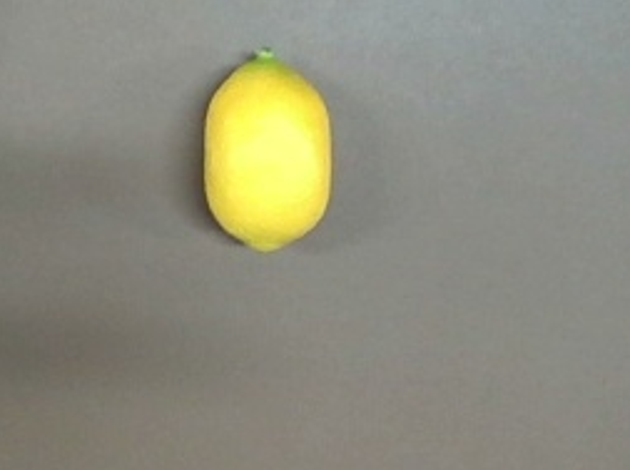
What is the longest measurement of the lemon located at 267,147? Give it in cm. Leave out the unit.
9.2
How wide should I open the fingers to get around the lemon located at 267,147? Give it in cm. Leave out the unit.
5.8
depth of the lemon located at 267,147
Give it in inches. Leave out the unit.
16.5
